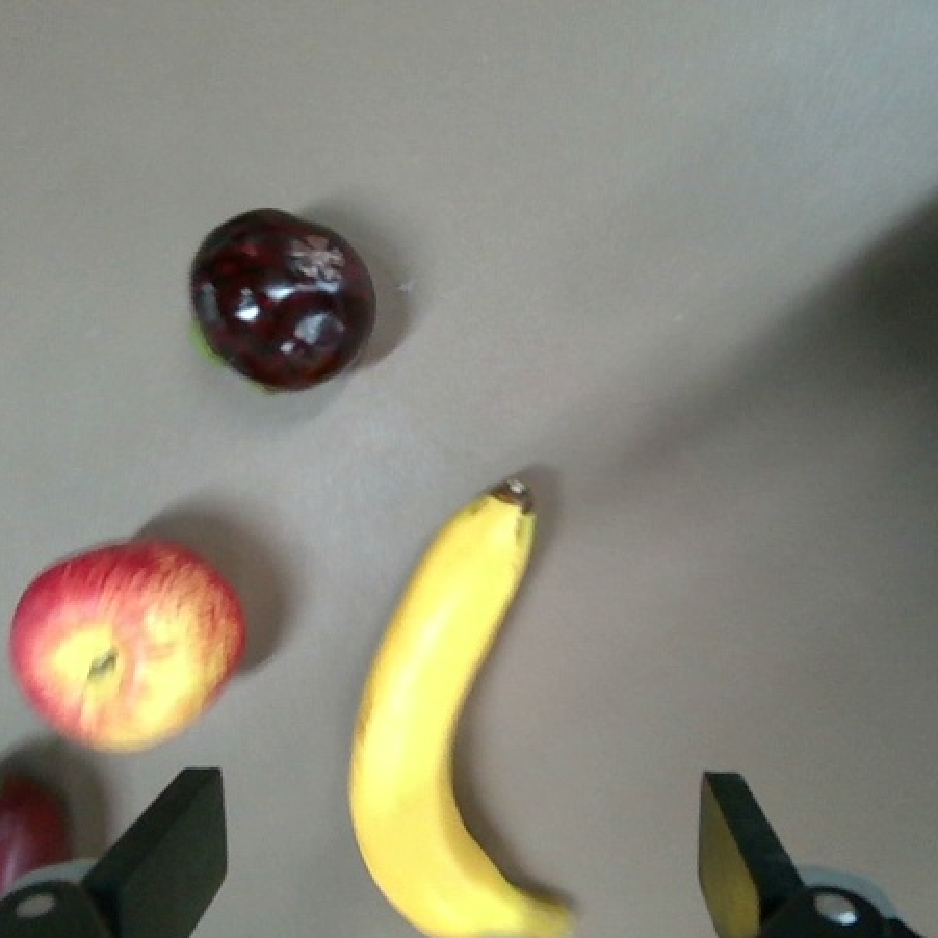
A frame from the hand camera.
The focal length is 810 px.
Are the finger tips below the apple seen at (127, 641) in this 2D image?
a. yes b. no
a
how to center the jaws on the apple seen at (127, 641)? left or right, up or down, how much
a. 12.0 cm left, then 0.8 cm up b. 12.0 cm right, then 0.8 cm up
a
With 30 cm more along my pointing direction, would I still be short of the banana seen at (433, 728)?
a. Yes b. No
b
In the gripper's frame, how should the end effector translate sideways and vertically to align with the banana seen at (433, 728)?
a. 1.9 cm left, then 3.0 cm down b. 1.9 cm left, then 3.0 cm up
a
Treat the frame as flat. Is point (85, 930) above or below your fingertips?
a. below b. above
a
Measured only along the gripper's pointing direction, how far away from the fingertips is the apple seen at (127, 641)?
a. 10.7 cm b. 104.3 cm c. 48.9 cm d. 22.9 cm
a
